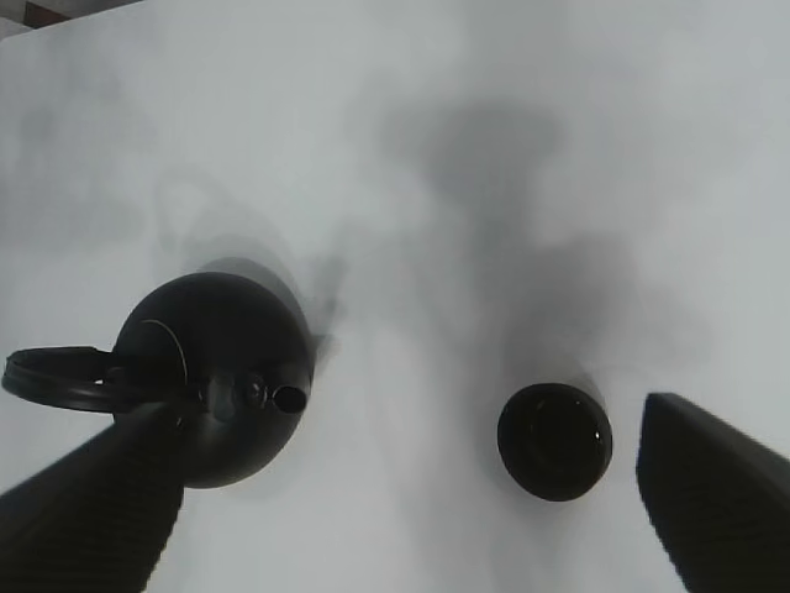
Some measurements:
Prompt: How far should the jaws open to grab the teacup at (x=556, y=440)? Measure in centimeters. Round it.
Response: Roughly 5 centimeters.

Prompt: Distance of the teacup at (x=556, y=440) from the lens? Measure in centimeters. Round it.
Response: 29 centimeters, roughly.

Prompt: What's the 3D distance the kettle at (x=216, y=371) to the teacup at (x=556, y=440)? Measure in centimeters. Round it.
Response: Just about 17 centimeters.

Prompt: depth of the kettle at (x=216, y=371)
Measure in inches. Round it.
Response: The kettle at (x=216, y=371) sits about 13 inches away.

